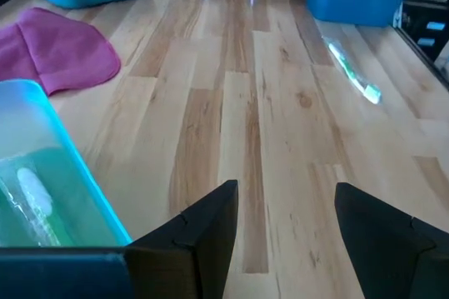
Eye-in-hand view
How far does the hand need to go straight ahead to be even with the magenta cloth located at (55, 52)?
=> 27.6cm
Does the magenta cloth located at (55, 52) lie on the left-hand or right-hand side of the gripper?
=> Left
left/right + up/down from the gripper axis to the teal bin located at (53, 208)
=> Left: 18.0cm, down: 6.2cm
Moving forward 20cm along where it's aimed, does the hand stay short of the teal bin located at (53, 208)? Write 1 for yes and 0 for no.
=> 0
